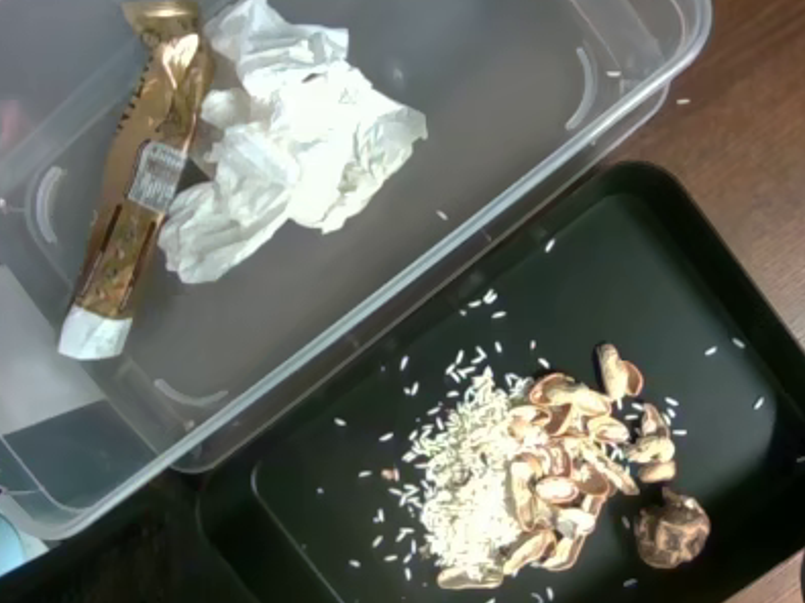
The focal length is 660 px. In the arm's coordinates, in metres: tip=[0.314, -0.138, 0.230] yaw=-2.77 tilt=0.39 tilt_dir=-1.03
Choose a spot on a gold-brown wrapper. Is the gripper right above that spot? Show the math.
Gold-brown wrapper: pixel (157, 121)
Going straight down, the gripper lands at: (521, 351)
Offset right in the picture ≈ -0.167 m
Offset up in the picture ≈ 0.108 m
Picture right, in the arm's axes = (cos(yaw), sin(yaw)) = (cos(-2.77), sin(-2.77)) = (-0.932, -0.363)
Picture up, in the arm's axes = (-sin(yaw), cos(yaw)) = (0.363, -0.932)
Move = offset right · picture right + offset up · picture up = -0.167 · (-0.932, -0.363) + 0.108 · (0.363, -0.932) = (0.195, -0.040) m
New position = tip + move = (0.314, -0.138) + (0.195, -0.040) = (0.509, -0.178) m
Length of the move = √(0.195² + (-0.040)²) = 0.199 m
Lined up (within 0.02 m)? 0.199 ≥ 0.02, so no
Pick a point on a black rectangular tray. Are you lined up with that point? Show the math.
Black rectangular tray: pixel (616, 271)
Going straight down, the gripper lands at: (521, 351)
Offset right in the picture ≈ 0.046 m
Offset up in the picture ≈ 0.040 m
Picture right, in the arm's axes = (cos(yaw), sin(yaw)) = (cos(-2.77), sin(-2.77)) = (-0.932, -0.363)
Picture up, in the arm's axes = (-sin(yaw), cos(yaw)) = (0.363, -0.932)
Move = offset right · picture right + offset up · picture up = 0.046 · (-0.932, -0.363) + 0.040 · (0.363, -0.932) = (-0.028, -0.054) m
New position = tip + move = (0.314, -0.138) + (-0.028, -0.054) = (0.286, -0.192) m
Length of the move = √((-0.028)² + (-0.054)²) = 0.061 m
Lined up (within 0.02 m)? 0.061 ≥ 0.02, so no
